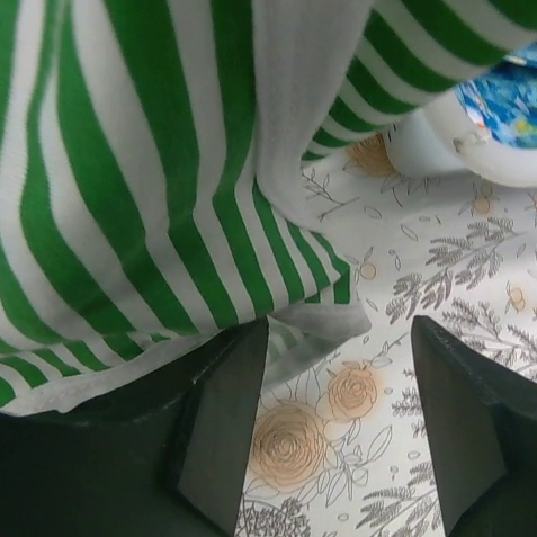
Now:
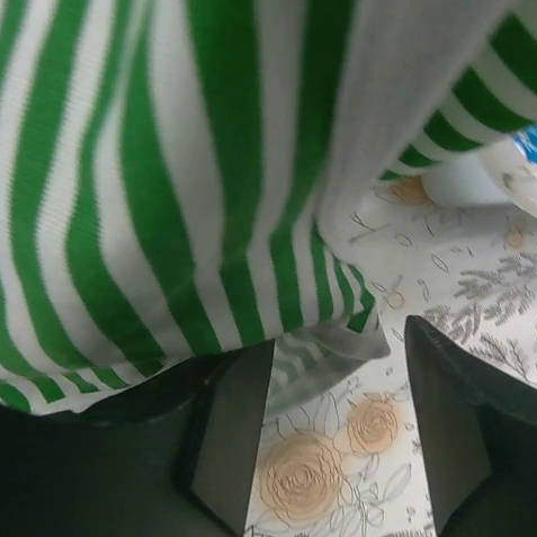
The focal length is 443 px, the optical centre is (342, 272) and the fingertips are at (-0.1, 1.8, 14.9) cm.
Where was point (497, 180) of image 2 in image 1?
[448, 146]
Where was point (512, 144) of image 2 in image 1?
[463, 110]
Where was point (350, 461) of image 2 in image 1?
[333, 426]
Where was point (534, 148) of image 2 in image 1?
[492, 114]
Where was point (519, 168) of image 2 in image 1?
[469, 133]
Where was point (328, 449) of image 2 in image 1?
[311, 417]
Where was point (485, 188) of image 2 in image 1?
[444, 156]
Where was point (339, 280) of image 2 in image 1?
[302, 251]
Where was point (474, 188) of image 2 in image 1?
[435, 157]
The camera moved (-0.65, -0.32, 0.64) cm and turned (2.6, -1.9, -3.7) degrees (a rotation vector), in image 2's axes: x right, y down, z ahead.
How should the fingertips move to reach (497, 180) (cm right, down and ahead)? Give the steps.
In image 1: (448, 146)
Lens distortion: small
Without the rotation = (448, 146) rotated by (-2.6, 1.9, 3.7) degrees = (470, 174)
Parallax in x = 470 - 497 = -27 px
Pixels from centre = 470 - 342 = 128 px
Depth = (focal length * move right - pixels from centre * move ahead) / parallax = (443 * (-0.65) - 128 * 0.64) / (-27) = (-287.95 - 81.92) / (-27) = -369.87 / (-27) = 13.7 cm
Right of the camera = (x - centre x) * depth / focal length = (497 - 342) * 13.7 / 443 = 4.8 cm
Down from the camera = (y - centre y) * depth / focal length = (180 - 272) * 13.7 / 443 = -2.8 cm
Offset = (right, down, depth) - fingertips = (4.8, -2.8, 13.7) - (-0.1, 1.8, 14.9) = (4.9, -4.6, -1.2) cm
Between the fingers? no
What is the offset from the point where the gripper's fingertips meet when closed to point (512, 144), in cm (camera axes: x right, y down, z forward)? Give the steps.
In image 1: (463, 110)
Lens distortion: small
Without the rotation = (463, 110) rotated by (-2.6, 1.9, 3.7) degrees = (487, 139)
Parallax in x = 487 - 512 = -25 px
Pixels from centre = 487 - 342 = 145 px
Depth = (focal length * move right - pixels from centre * move ahead) / parallax = (443 * (-0.65) - 145 * 0.64) / (-25) = (-287.95 - 92.8) / (-25) = -380.75 / (-25) = 15.2 cm
Right of the camera = (x - centre x) * depth / focal length = (512 - 342) * 15.2 / 443 = 5.8 cm
Down from the camera = (y - centre y) * depth / focal length = (144 - 272) * 15.2 / 443 = -4.4 cm
Offset = (right, down, depth) - fingertips = (5.8, -4.4, 15.2) - (-0.1, 1.8, 14.9) = (5.9, -6.2, 0.3) cm
Between the fingers? no
